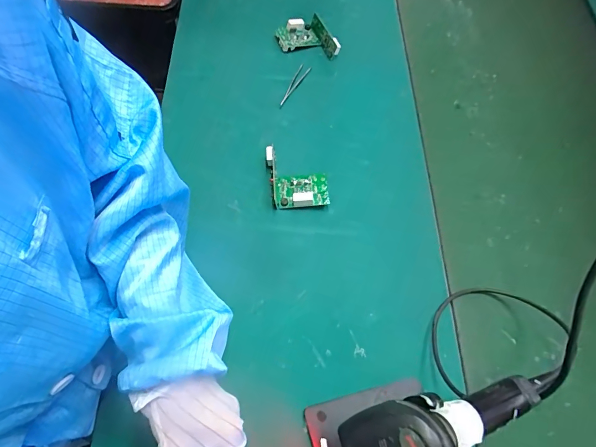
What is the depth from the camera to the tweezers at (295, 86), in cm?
67.5
